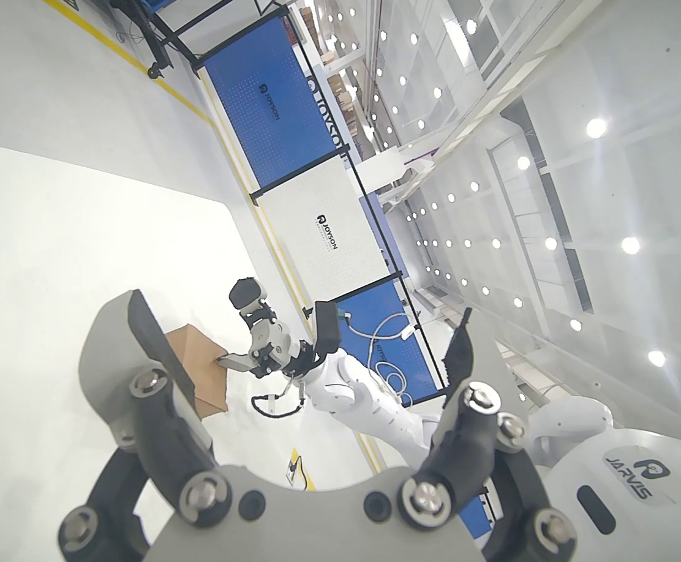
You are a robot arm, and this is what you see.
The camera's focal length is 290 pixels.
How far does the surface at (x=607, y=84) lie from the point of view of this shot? 3.14 meters
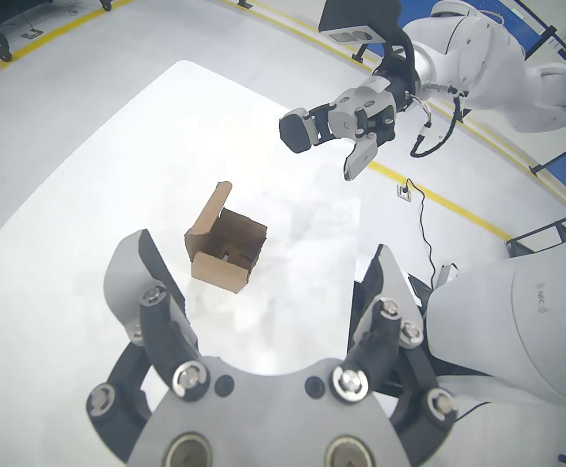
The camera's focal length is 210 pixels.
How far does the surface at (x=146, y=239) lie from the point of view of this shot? 0.10 meters
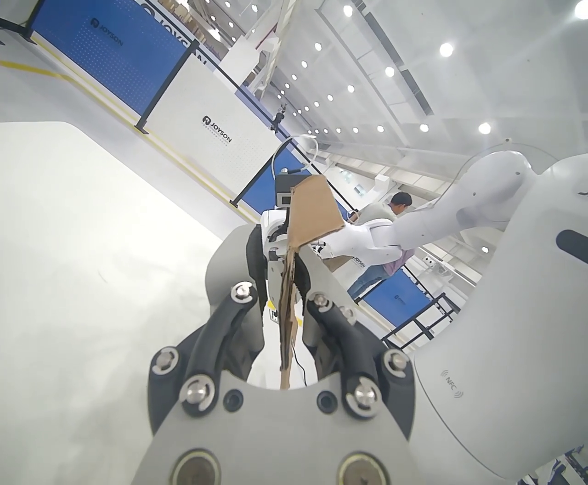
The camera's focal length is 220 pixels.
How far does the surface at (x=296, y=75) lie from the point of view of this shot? 6.00 meters
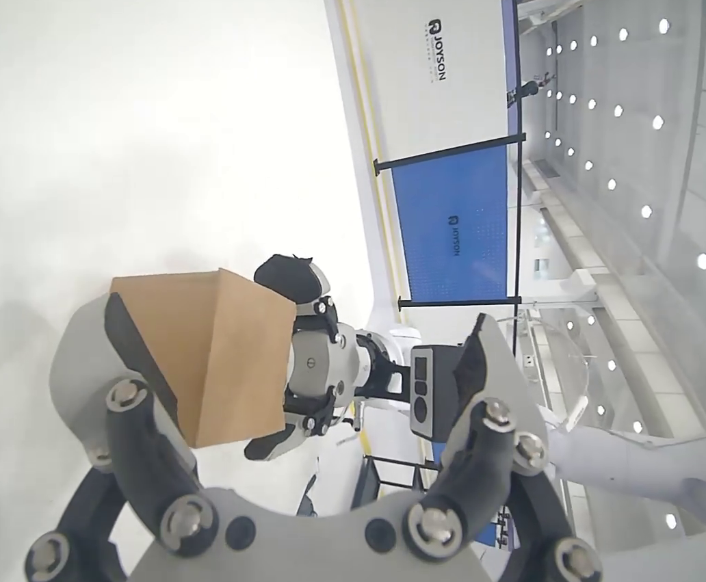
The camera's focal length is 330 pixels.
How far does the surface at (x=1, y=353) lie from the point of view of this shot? 0.12 meters
